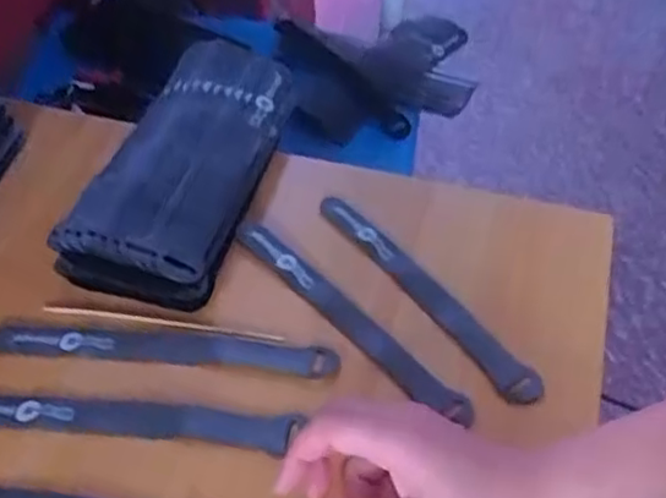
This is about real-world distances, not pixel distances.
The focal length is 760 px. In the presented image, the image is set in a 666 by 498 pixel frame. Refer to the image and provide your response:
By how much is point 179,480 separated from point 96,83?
46.8 centimetres

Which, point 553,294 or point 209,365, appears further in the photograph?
point 553,294

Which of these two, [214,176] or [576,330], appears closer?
[214,176]

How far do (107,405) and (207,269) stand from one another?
98 millimetres

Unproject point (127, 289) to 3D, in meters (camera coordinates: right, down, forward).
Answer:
(-0.123, 0.026, 0.481)

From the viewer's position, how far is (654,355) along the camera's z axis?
3.546 feet

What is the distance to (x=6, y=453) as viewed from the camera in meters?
0.43

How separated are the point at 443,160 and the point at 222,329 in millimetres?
945

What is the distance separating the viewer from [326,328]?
462 mm

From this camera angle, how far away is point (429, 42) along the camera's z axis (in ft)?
2.62

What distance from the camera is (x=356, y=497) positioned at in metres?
0.38

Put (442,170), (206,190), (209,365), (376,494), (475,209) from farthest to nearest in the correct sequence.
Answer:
1. (442,170)
2. (475,209)
3. (206,190)
4. (209,365)
5. (376,494)

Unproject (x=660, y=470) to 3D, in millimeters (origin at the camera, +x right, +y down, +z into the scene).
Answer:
(161, 109, 349)

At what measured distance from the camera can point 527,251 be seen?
58.9 cm

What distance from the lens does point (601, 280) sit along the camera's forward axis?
59.1cm

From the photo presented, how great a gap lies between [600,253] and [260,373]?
0.957ft

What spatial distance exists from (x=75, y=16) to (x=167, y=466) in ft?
2.22

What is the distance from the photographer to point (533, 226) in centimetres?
57.1

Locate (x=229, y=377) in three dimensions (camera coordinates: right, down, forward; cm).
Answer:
(-5.8, 7.4, 44.3)

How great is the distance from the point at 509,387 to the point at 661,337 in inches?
30.67

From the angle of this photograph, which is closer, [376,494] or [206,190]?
[376,494]

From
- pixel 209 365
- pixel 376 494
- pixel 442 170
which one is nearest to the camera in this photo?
pixel 376 494

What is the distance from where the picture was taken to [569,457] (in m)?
0.36
